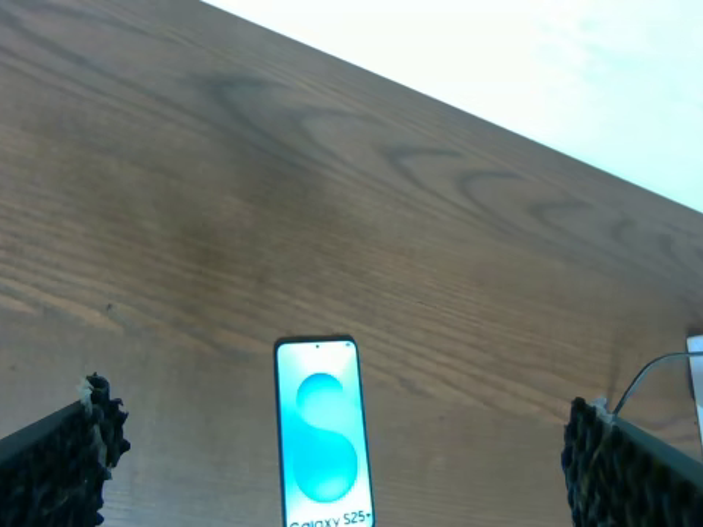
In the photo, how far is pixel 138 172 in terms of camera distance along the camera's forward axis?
1.352 ft

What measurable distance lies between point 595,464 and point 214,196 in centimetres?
39.5

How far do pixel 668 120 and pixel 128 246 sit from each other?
1.987ft

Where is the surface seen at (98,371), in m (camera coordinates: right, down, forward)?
(-0.190, 0.081, 0.353)

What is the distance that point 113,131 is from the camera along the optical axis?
415mm

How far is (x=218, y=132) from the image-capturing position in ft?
1.49

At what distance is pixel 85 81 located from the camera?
419mm

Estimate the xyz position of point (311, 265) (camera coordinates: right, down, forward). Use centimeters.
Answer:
(-3.8, 0.2, 44.7)

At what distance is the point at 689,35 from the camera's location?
0.46 metres

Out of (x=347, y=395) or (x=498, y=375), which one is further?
(x=498, y=375)

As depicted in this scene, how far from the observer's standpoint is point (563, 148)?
63.1cm

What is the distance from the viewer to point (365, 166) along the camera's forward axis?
507 mm

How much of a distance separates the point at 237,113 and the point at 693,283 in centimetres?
64.0

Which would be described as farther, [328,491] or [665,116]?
[665,116]

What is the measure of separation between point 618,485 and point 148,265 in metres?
0.38

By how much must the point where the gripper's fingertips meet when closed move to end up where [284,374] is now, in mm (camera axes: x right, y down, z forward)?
(-54, 59, 303)

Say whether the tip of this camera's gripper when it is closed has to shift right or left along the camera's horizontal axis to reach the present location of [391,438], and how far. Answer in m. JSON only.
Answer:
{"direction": "right", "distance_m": 0.038}

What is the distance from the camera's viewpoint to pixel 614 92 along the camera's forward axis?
53.5cm

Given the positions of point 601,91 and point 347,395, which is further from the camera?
point 601,91

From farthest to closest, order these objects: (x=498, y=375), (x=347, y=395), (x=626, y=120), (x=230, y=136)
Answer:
(x=626, y=120), (x=498, y=375), (x=230, y=136), (x=347, y=395)

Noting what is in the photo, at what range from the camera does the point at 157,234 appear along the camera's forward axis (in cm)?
40.1

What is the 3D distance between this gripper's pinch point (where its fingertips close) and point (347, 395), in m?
0.33

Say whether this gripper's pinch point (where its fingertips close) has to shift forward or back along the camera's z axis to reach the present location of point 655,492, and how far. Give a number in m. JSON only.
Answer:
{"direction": "back", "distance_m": 0.022}

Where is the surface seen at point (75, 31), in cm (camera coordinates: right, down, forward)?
(-25.4, -21.4, 43.1)

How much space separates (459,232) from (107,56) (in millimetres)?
390

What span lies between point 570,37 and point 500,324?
30.1 centimetres

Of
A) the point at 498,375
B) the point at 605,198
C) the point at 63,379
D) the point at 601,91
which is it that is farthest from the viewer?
the point at 605,198
